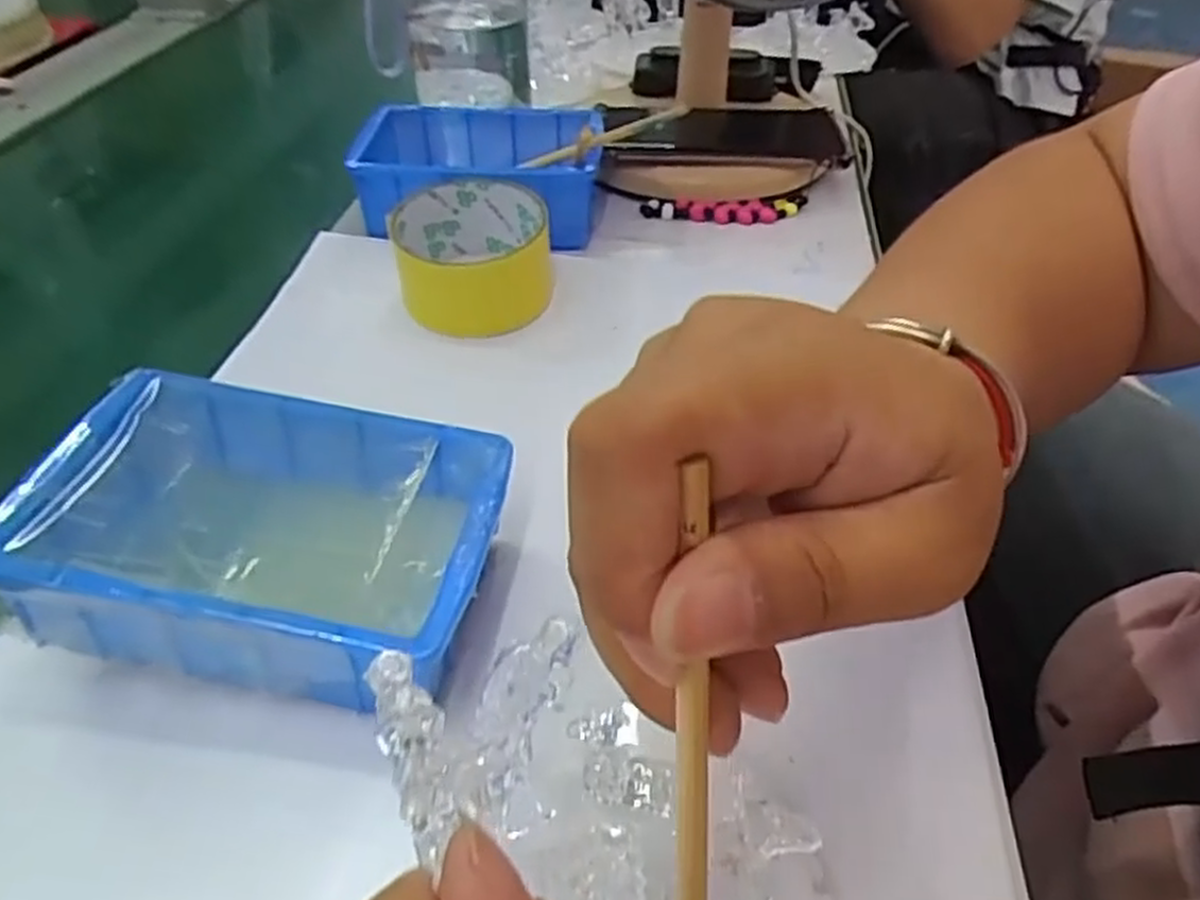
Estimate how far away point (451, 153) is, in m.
0.49
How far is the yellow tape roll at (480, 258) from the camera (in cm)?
45.6
